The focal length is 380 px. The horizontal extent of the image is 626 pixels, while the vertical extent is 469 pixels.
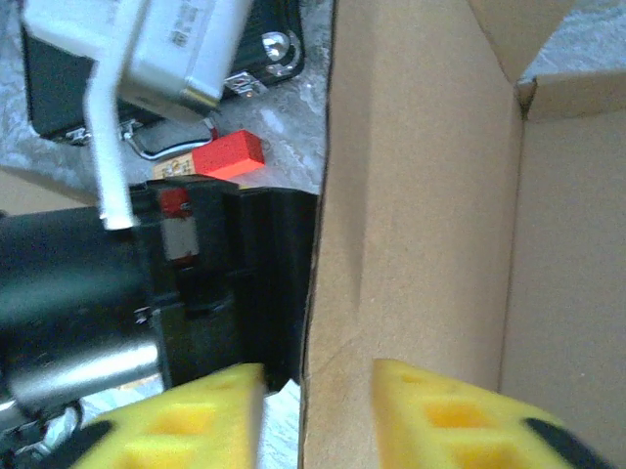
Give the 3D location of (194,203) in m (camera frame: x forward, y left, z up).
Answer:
(0.096, 0.030, 0.008)

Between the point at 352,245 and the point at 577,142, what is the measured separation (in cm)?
25.5

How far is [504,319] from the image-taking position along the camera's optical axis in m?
0.29

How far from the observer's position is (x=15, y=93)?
50.2 centimetres

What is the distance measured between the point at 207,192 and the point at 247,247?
0.02 m

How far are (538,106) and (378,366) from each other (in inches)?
10.34

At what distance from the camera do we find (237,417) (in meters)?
0.07

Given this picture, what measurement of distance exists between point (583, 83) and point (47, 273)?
0.998 feet

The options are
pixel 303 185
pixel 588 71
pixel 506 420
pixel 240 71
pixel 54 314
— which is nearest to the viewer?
pixel 506 420

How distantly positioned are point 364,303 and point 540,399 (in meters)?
0.25

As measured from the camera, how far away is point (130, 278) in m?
0.10

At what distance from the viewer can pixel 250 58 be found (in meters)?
0.30

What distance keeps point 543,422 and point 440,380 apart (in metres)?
0.02

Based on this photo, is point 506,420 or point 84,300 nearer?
point 506,420

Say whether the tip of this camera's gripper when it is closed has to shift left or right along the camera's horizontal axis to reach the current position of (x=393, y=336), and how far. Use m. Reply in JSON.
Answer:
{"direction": "right", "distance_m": 0.026}

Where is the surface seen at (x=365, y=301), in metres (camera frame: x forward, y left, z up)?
(0.115, -0.015, -0.020)

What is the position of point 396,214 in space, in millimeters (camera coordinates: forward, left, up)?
(128, -27, 7)

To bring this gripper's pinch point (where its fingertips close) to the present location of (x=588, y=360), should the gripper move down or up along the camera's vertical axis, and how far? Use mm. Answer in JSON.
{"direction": "down", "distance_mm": 54}

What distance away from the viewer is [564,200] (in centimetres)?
27.6

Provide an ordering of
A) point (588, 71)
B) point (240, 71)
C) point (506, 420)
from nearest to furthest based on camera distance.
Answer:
point (506, 420) < point (588, 71) < point (240, 71)

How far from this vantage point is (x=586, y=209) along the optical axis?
27.1 cm

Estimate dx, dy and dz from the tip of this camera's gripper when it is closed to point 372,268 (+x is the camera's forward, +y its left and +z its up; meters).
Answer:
(0.024, -0.017, 0.025)

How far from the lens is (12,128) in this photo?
0.50 metres

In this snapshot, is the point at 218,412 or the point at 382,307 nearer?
the point at 218,412

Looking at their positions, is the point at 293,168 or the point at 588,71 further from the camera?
the point at 293,168

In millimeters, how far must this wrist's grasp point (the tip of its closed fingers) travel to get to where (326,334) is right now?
11

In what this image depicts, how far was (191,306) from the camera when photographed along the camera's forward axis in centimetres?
8.7
